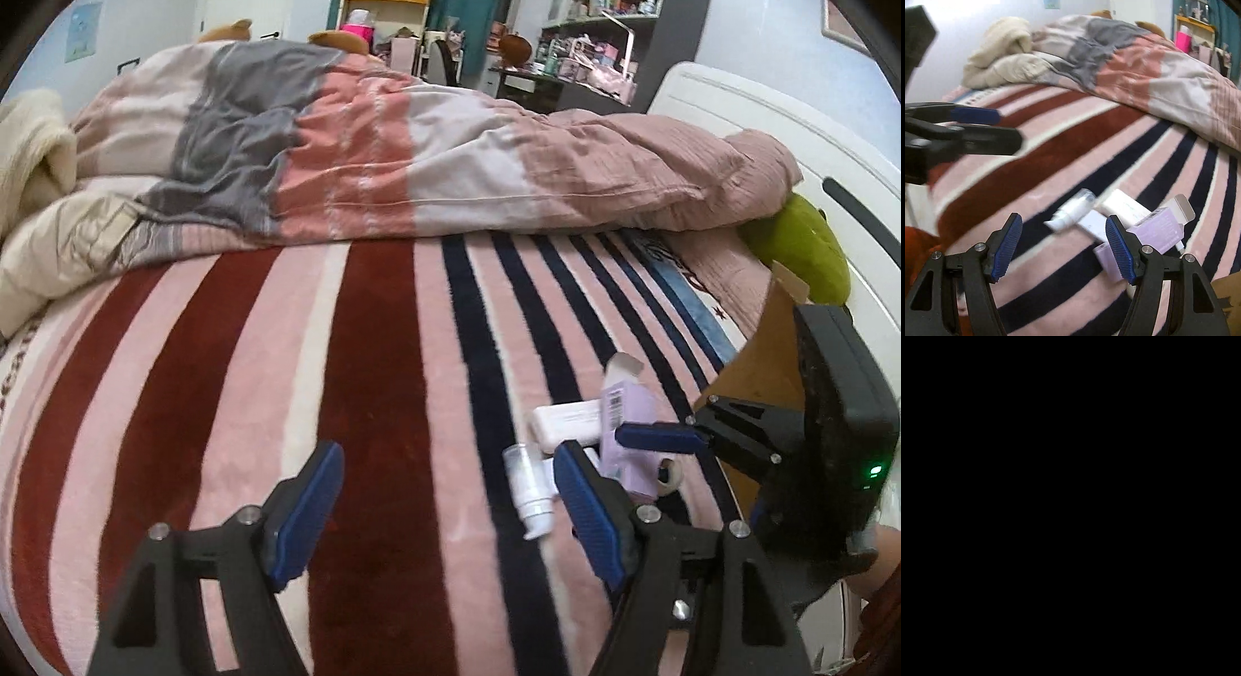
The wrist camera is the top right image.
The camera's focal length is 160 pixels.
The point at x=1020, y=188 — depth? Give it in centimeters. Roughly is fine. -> roughly 21 centimeters
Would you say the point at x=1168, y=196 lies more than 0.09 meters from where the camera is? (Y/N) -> Y
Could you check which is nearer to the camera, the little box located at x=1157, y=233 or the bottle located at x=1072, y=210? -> the little box
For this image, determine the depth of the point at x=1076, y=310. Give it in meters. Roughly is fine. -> roughly 0.11 meters
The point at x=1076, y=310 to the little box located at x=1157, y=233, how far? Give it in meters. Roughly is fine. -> roughly 0.11 meters
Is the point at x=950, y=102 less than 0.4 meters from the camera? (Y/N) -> N
